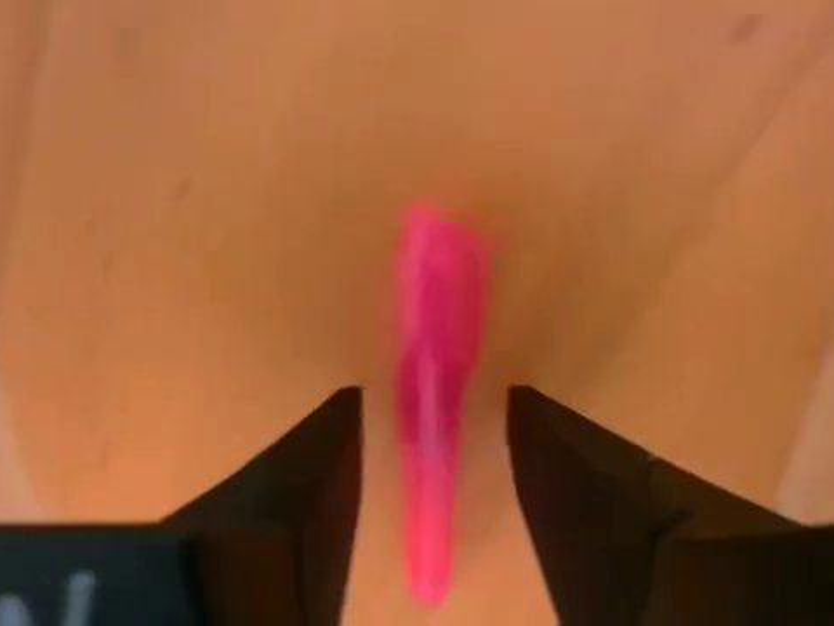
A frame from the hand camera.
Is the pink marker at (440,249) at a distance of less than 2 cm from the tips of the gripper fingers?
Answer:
no
